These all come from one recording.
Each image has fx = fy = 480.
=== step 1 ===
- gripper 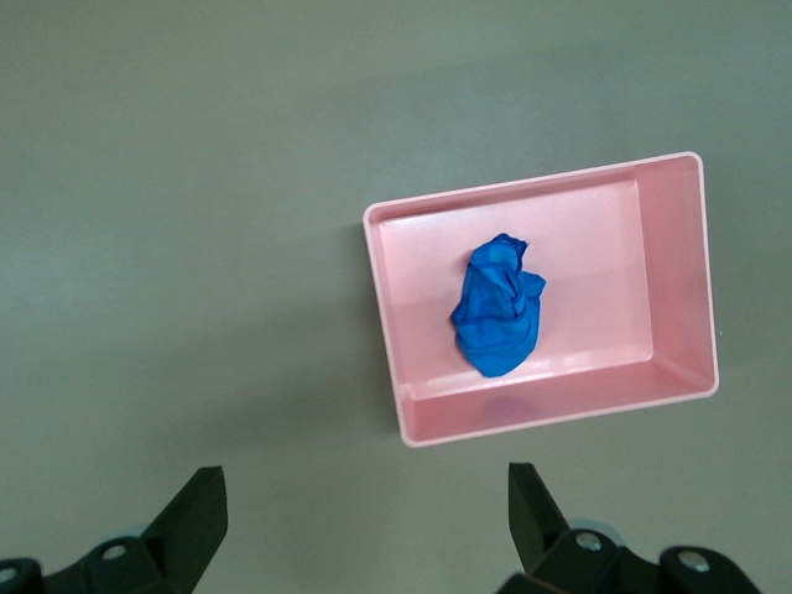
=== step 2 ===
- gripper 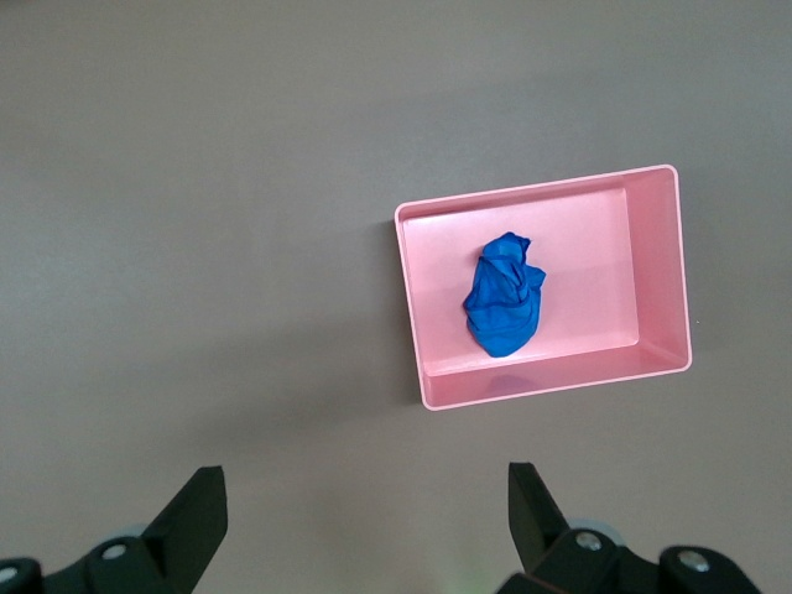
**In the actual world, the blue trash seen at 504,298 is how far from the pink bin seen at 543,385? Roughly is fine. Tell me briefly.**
118 mm or so.

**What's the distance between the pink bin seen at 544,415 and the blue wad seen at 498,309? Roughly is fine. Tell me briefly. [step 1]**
approx 121 mm

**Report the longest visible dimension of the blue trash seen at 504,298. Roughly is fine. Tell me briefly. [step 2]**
My estimate is 159 mm.

